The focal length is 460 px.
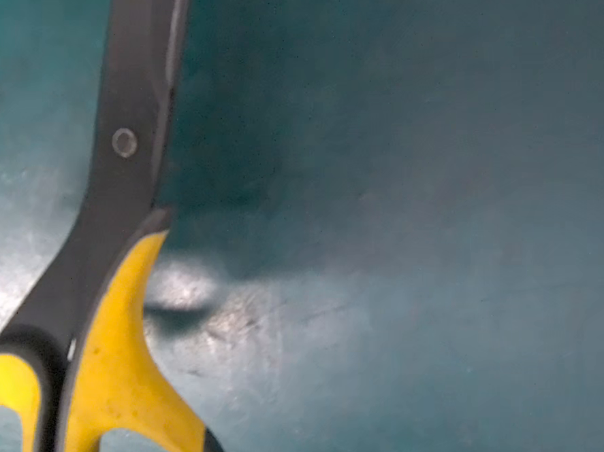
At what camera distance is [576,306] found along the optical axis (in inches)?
6.54

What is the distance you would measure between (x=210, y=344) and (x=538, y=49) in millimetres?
118

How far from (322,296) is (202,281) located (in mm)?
37

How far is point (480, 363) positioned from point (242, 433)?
0.08m

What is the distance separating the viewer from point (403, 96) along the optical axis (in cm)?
13.5

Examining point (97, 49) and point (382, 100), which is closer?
point (97, 49)

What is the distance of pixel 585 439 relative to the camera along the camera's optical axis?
0.18 metres

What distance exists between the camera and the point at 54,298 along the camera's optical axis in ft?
0.26

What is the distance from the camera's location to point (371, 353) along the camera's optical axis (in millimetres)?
155

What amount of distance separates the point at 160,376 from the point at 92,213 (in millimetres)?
33

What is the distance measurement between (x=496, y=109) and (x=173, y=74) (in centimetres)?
9.6

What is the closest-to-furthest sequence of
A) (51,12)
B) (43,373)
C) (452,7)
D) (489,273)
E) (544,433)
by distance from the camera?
1. (43,373)
2. (51,12)
3. (452,7)
4. (489,273)
5. (544,433)

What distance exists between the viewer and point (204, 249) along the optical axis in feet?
0.44

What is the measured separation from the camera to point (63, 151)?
117mm

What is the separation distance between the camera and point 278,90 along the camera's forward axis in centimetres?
12.7

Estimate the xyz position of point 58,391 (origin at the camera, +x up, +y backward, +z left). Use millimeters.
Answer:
(-29, -76, 45)

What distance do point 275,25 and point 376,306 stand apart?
3.26 inches

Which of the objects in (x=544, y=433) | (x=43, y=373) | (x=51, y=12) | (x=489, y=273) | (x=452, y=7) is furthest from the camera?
(x=544, y=433)

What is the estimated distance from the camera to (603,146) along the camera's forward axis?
0.15 m

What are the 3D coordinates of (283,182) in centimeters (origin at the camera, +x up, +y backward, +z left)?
(1.1, -13.4, 0.7)

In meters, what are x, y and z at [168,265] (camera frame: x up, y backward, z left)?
(-0.011, -0.132, 0.040)

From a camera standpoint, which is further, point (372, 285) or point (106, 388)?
point (372, 285)

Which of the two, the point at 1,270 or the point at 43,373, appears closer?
the point at 43,373
